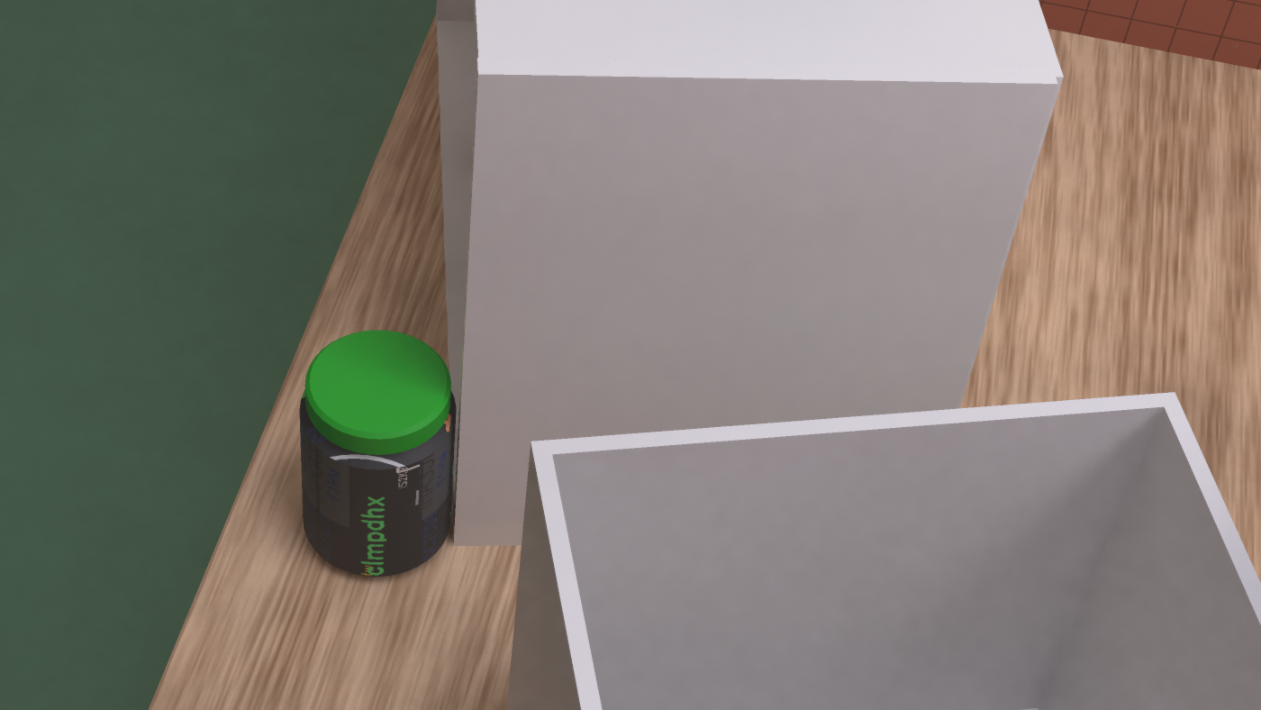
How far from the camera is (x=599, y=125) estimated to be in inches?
33.75

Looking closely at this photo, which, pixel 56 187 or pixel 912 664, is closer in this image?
pixel 912 664

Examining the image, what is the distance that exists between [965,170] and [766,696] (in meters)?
0.252

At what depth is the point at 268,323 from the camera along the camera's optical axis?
2.030m

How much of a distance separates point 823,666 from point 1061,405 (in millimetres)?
178

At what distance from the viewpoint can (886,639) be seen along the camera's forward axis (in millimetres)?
950

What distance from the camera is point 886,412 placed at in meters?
1.004

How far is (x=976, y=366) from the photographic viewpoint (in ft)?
3.827

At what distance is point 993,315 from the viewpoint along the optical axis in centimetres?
119.3

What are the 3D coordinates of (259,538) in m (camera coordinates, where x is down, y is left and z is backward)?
(0.089, 0.179, -1.046)

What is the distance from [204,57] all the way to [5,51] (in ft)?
0.666

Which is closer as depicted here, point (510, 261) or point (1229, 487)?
point (510, 261)

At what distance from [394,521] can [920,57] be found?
32.7 centimetres

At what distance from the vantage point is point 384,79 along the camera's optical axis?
2.276 m

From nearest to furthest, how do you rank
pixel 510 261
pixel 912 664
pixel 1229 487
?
pixel 510 261 → pixel 912 664 → pixel 1229 487

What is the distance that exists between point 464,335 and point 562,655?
0.213 m

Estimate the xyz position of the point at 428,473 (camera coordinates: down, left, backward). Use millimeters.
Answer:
(54, 92, -988)

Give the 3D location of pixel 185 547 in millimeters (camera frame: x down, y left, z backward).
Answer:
(164, 380, -1848)

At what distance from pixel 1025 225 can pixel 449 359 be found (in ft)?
1.155

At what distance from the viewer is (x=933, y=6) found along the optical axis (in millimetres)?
888

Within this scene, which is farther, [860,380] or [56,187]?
[56,187]

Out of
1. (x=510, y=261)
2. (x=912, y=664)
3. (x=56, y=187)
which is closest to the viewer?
(x=510, y=261)

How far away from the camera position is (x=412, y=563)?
1031 mm
